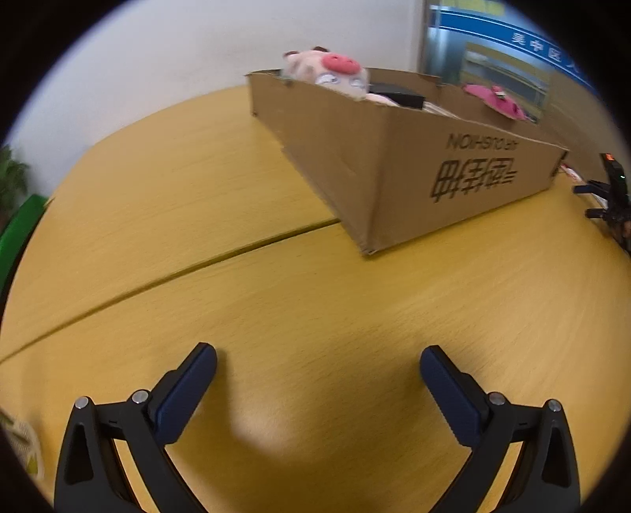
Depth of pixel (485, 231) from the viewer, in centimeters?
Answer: approx. 18 centimeters
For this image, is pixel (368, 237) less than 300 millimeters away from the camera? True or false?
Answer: true
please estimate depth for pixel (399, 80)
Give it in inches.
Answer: approx. 14 inches
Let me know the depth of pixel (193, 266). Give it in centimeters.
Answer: approx. 16 centimeters
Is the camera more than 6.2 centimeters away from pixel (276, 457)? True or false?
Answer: true
